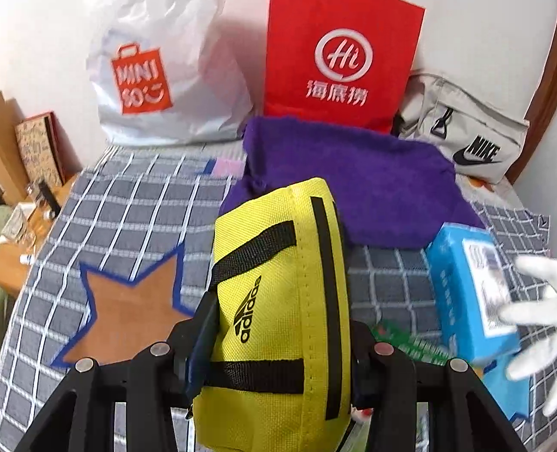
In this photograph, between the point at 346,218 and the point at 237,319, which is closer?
the point at 237,319

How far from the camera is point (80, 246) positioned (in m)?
0.25

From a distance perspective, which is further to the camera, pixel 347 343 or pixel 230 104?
pixel 230 104

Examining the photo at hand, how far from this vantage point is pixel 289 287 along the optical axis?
85mm

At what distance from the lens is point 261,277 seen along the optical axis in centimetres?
9.2

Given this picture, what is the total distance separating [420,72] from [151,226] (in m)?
0.49

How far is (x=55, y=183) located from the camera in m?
0.53

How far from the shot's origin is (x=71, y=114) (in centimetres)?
46.5

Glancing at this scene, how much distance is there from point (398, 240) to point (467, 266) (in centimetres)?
8.9

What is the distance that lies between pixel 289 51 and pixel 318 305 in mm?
371

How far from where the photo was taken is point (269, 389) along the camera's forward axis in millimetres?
73

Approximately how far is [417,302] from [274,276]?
0.24 meters

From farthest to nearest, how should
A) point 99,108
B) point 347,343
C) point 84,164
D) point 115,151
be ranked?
point 84,164
point 115,151
point 99,108
point 347,343

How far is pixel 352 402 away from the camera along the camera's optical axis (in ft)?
0.22

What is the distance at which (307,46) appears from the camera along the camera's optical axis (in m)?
0.31

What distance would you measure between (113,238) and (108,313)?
9.5cm

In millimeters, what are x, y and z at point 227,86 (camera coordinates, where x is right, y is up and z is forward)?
(-71, 199, 333)

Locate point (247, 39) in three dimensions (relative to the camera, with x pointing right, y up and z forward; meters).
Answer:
(-0.052, 0.337, 0.386)

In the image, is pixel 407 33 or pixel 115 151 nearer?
pixel 407 33

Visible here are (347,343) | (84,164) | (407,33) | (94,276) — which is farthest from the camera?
(84,164)

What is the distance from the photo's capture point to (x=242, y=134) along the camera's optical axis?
0.41m

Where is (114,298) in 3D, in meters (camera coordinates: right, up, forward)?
(-0.165, -0.072, 0.221)

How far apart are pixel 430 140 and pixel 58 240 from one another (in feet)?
1.98
